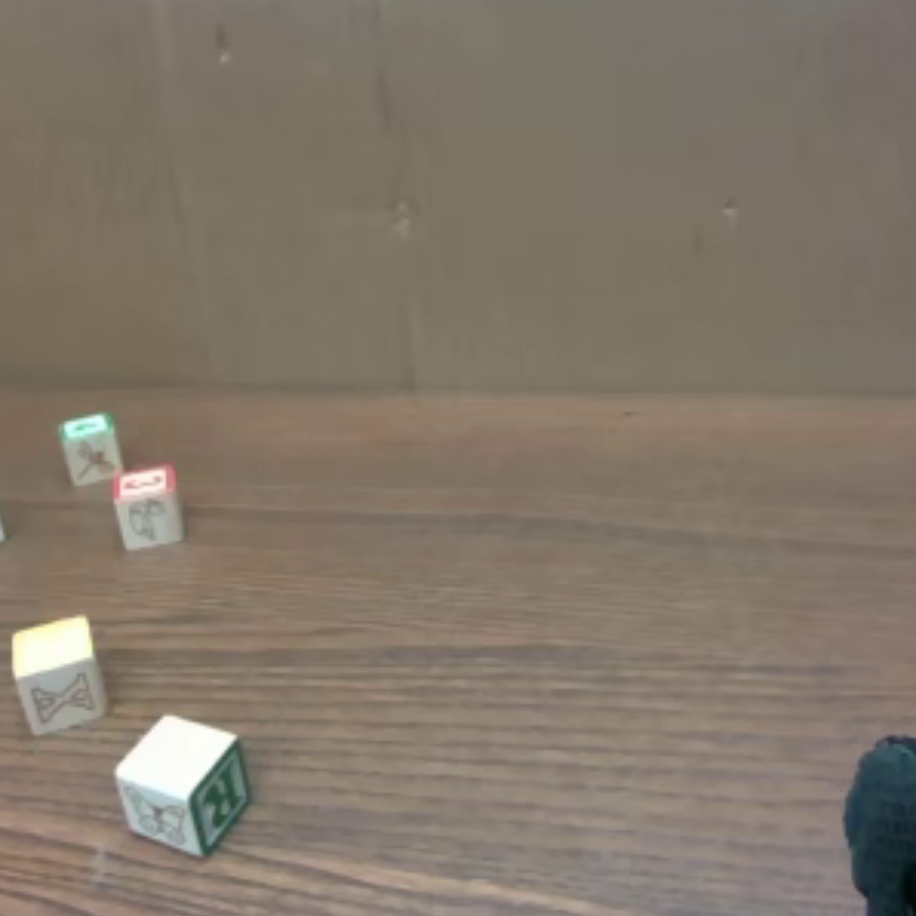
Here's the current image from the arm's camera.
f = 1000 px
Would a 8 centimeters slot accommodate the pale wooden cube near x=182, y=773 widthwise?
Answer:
Yes.
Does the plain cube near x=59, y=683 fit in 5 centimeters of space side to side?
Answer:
Yes.
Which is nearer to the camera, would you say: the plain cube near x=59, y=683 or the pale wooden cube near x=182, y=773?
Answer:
It's the pale wooden cube.
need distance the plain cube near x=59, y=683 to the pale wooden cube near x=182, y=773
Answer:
Close to 8.6 centimeters.
